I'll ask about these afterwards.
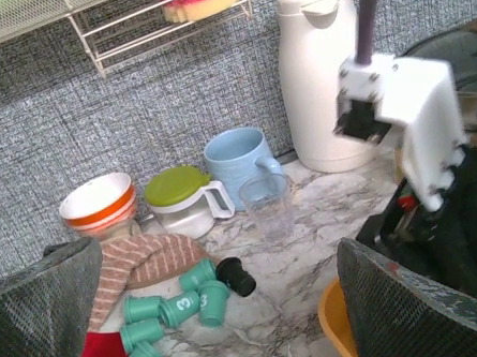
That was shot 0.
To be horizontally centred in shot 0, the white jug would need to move left.
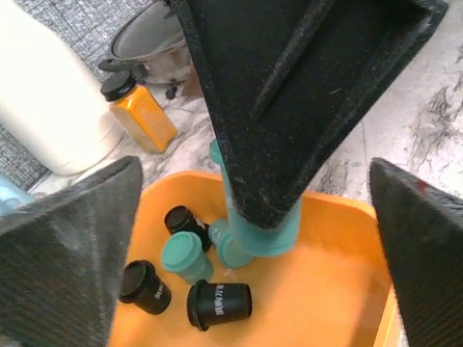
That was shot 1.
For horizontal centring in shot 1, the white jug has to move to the right.
